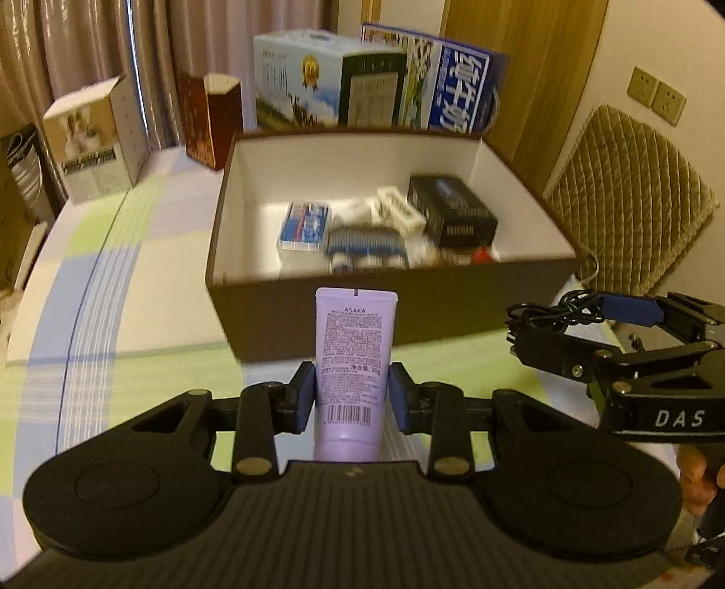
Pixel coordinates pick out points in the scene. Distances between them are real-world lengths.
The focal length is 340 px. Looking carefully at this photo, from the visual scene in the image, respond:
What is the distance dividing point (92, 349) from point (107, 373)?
0.038m

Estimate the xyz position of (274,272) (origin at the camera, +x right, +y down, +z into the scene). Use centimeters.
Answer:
(-8.6, -2.1, 35.2)

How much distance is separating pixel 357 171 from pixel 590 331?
1.158 feet

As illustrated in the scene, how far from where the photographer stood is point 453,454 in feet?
0.202

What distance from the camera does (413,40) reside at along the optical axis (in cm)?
43.7

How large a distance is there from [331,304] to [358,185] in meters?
0.302

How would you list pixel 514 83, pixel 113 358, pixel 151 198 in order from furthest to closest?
pixel 514 83, pixel 151 198, pixel 113 358

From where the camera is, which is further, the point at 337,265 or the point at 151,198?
the point at 151,198

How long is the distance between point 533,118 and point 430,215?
57.0 cm

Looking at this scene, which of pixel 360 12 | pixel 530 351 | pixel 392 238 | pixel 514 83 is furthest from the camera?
pixel 360 12

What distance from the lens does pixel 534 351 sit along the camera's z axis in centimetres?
13.3

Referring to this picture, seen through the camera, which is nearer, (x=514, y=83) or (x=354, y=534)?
(x=354, y=534)

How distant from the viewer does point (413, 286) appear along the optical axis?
9.31 inches

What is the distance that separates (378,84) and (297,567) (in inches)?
18.98

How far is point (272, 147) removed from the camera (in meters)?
0.354

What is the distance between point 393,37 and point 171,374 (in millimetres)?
583

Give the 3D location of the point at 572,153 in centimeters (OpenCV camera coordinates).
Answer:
(55.1, -35.1, 68.4)

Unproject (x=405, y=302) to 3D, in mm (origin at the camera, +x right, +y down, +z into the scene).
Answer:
(36, 8, 250)

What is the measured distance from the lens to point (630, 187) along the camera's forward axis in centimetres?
55.4

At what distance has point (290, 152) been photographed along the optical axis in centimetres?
36.5

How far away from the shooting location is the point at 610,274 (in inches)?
25.42

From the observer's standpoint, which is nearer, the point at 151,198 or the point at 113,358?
the point at 113,358

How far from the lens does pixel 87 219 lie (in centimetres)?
38.3
